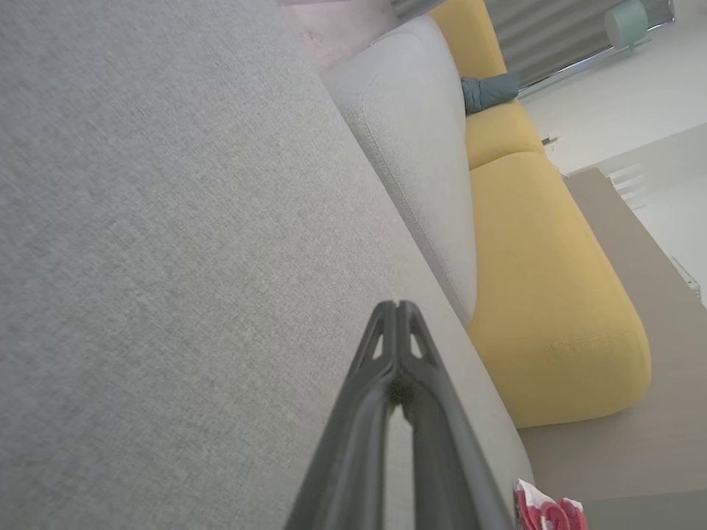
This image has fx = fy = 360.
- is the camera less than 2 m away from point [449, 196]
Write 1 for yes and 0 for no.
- 1
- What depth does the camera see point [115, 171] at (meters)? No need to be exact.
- 0.16 m
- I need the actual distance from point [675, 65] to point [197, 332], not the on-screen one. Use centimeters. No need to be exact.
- 320 cm
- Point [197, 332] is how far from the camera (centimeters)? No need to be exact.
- 17 cm
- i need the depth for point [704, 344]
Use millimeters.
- 801 mm
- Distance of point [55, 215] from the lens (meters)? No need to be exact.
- 0.14 m
